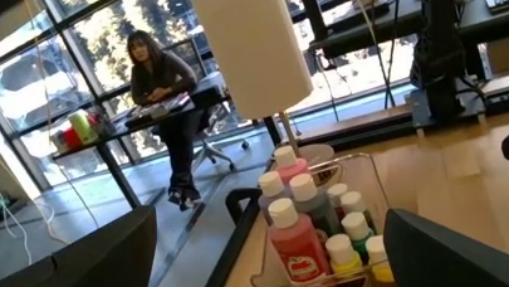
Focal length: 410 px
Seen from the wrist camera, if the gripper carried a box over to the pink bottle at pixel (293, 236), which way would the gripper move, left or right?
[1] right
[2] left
[1]
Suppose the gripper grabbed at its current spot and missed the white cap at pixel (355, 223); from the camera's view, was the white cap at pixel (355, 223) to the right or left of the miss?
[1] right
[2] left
[1]
